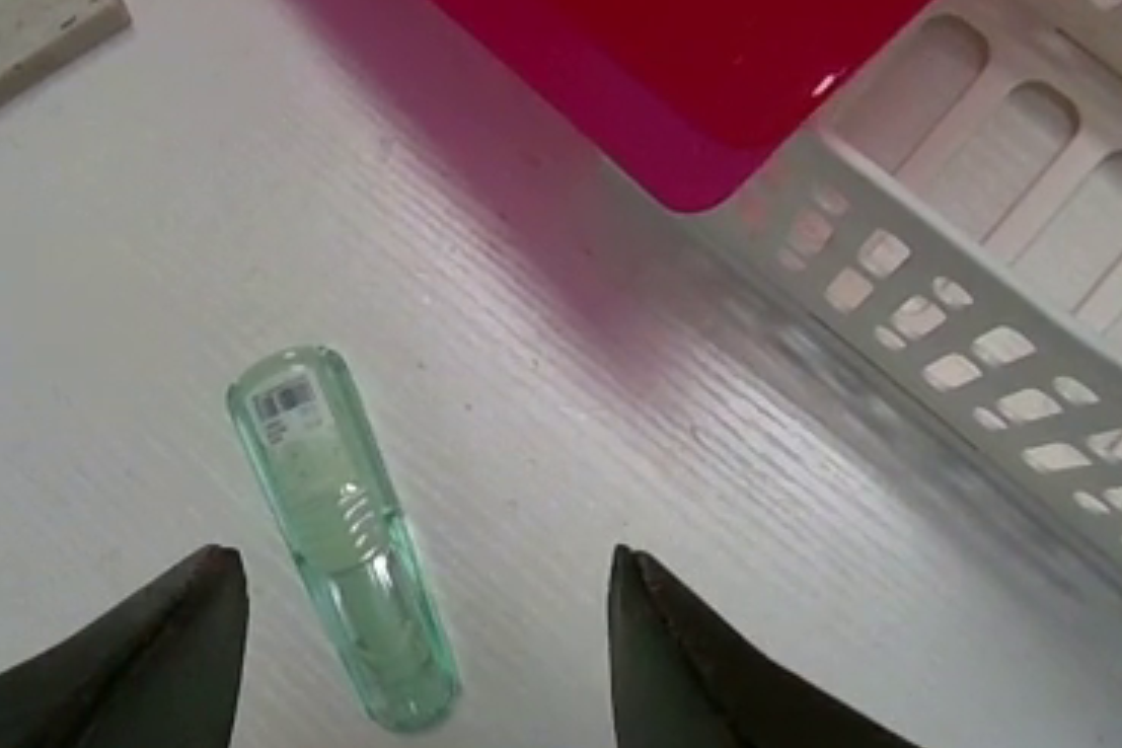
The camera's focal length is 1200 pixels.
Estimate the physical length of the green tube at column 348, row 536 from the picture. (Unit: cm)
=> 8.7 cm
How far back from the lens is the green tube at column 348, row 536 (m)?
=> 0.256 m
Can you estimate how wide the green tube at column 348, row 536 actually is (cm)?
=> 2.6 cm
